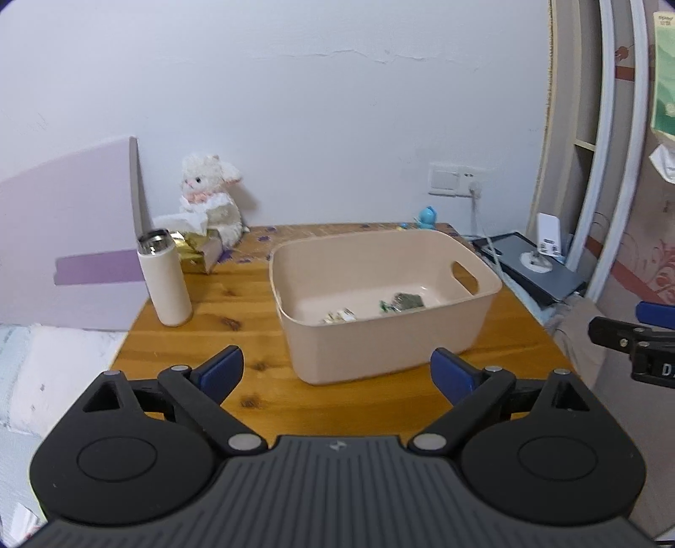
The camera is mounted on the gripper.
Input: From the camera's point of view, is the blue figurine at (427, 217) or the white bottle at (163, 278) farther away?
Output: blue figurine
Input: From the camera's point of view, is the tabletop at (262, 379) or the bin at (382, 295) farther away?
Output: bin
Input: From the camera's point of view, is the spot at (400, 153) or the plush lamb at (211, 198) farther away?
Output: spot at (400, 153)
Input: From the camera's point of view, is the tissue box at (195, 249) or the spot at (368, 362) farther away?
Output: tissue box at (195, 249)
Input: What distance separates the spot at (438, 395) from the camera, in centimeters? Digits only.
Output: 36.8
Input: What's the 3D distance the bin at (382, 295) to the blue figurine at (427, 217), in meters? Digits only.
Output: 0.332
